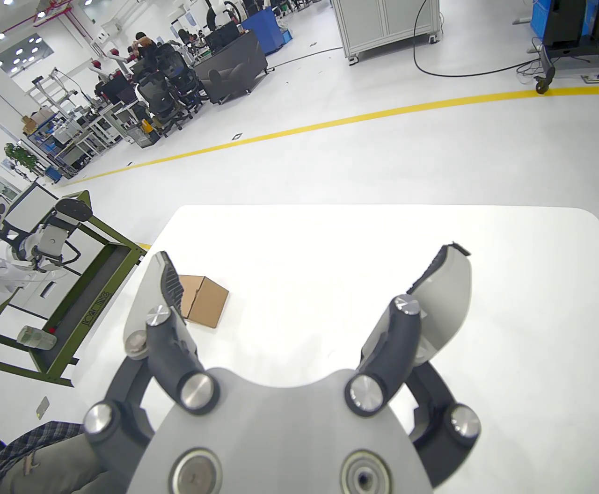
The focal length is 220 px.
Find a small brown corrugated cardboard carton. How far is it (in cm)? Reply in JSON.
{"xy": [204, 297], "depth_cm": 44.2}
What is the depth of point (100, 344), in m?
0.582
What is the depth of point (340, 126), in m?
1.908
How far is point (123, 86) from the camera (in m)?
3.617
